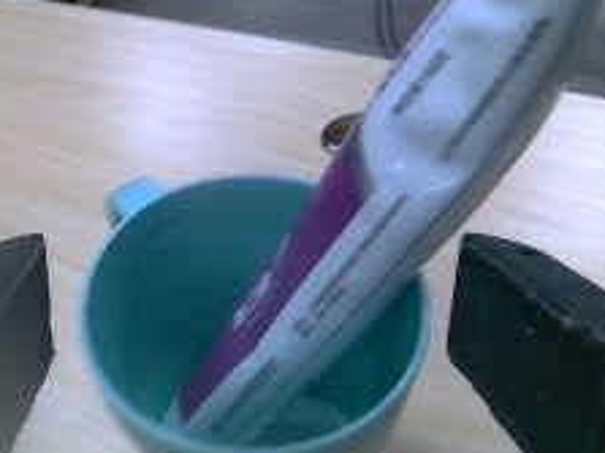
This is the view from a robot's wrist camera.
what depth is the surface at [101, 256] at It's roughly 15.3 centimeters from the lens.
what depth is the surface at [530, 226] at It's roughly 30.4 centimeters from the lens.
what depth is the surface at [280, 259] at It's roughly 15.6 centimeters from the lens.
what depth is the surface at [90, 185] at It's roughly 32.2 centimeters from the lens.
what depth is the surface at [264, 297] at It's roughly 15.9 centimeters from the lens.
